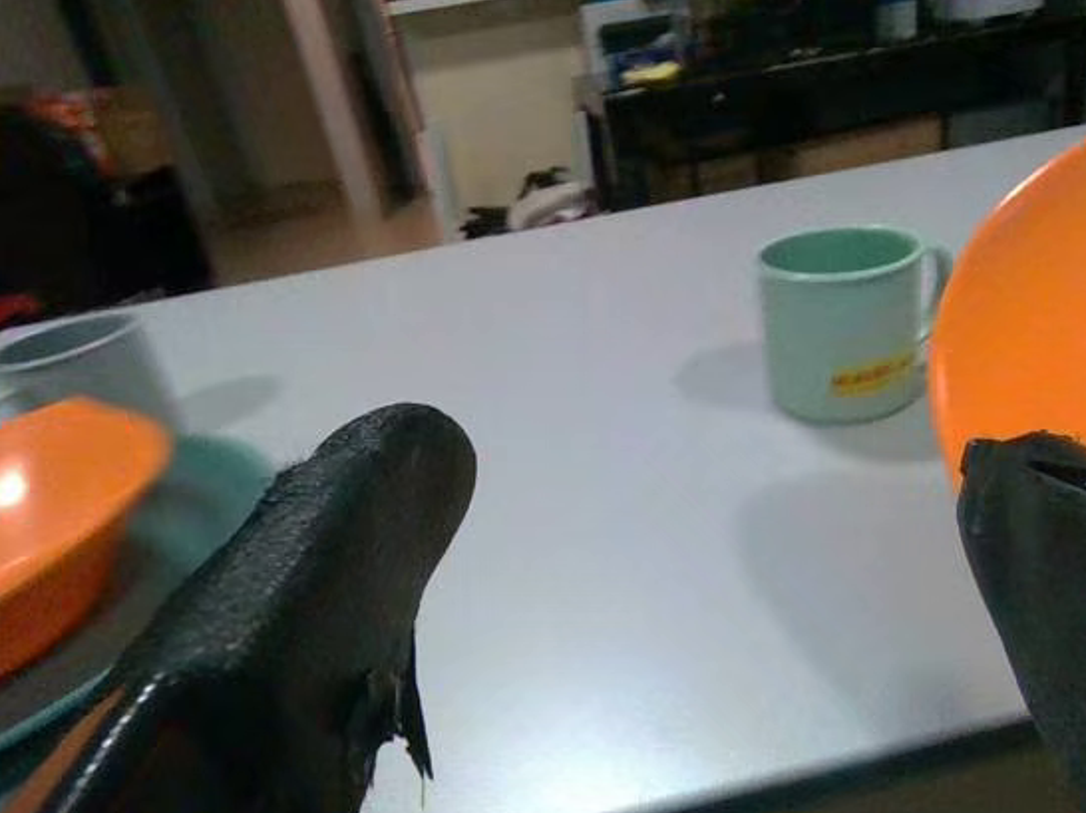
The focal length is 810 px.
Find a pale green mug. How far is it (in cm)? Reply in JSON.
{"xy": [852, 323], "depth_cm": 38.9}
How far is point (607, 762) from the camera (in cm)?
26.2
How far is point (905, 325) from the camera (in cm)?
39.7
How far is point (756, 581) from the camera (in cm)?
32.7
